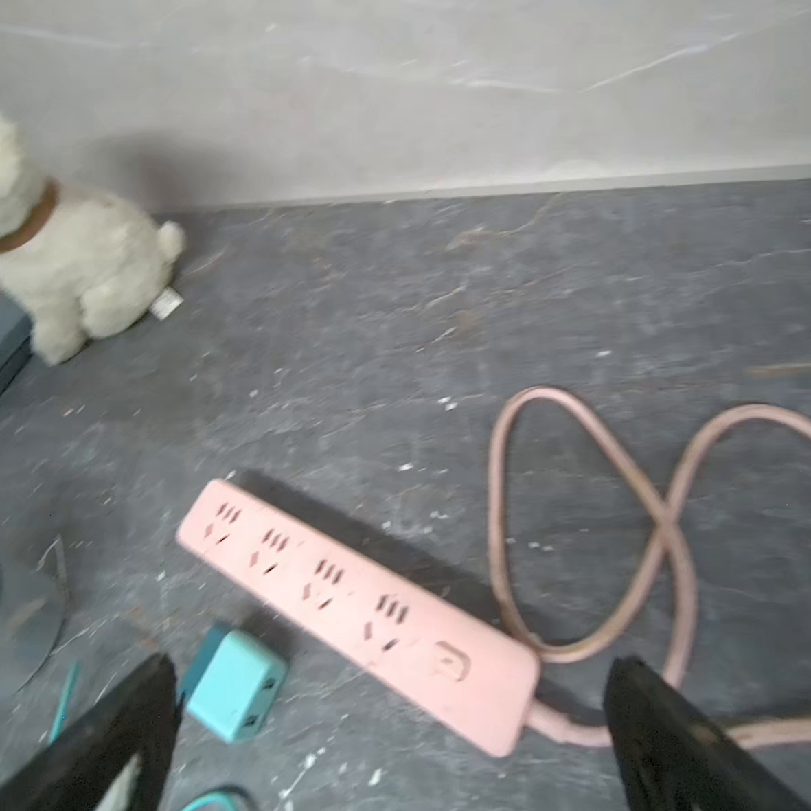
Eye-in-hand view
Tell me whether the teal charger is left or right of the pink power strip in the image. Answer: Left.
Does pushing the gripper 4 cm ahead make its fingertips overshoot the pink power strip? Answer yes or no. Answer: No.
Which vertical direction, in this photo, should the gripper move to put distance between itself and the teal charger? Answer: Up.
